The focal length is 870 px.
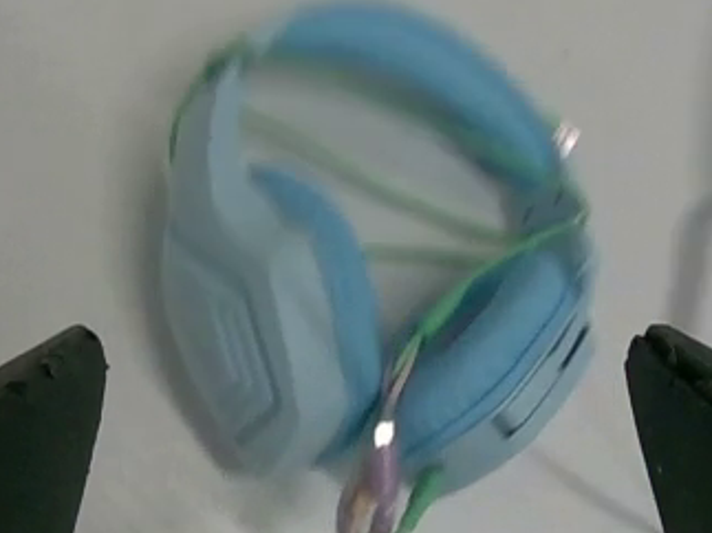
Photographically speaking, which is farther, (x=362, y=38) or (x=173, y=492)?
(x=362, y=38)

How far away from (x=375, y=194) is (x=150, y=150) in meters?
0.108

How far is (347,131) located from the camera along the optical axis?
1.398 feet

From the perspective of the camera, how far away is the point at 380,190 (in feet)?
1.391

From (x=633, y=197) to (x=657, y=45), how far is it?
0.351ft

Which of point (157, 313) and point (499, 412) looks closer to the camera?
point (499, 412)

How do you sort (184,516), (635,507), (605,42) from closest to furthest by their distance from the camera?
1. (184,516)
2. (635,507)
3. (605,42)

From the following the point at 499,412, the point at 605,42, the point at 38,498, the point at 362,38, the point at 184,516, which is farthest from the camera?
the point at 605,42

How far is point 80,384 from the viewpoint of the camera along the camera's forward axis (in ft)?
0.451

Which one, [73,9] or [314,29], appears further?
[73,9]

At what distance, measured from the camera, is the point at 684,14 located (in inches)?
20.77

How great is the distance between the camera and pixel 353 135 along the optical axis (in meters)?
0.427

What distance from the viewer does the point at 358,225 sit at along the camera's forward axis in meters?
0.416

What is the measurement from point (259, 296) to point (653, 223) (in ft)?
0.877

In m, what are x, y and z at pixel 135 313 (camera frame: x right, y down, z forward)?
(-0.093, 0.020, 0.370)

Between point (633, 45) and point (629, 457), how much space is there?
24.0 cm

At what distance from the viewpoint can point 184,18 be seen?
413mm

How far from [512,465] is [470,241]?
0.110 meters

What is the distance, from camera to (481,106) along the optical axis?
413 mm

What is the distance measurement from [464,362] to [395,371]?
0.026 meters

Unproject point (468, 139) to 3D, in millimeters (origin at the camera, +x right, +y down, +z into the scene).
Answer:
(56, -64, 430)

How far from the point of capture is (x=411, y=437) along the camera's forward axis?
0.310 meters

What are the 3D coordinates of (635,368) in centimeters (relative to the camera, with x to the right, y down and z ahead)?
(4.7, 1.7, 14.6)
